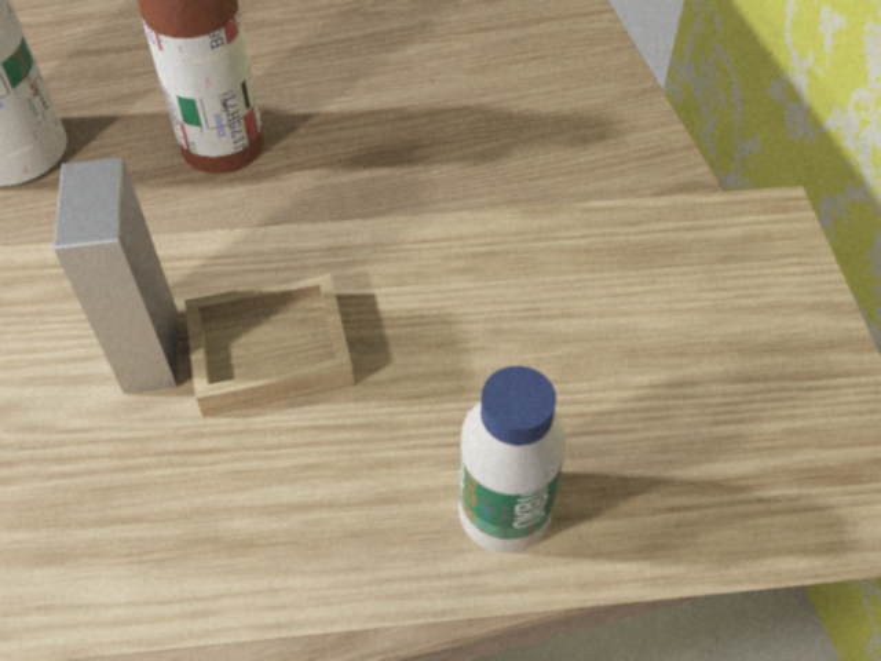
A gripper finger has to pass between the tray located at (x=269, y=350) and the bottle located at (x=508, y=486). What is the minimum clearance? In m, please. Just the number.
0.082

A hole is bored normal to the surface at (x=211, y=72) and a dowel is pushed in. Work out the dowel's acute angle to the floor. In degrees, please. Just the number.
0

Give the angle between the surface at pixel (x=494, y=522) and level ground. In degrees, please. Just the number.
90

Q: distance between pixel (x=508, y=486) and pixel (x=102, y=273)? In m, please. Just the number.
0.201

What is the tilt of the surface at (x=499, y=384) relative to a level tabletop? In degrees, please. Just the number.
0

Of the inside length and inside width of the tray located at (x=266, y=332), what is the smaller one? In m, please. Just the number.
0.051

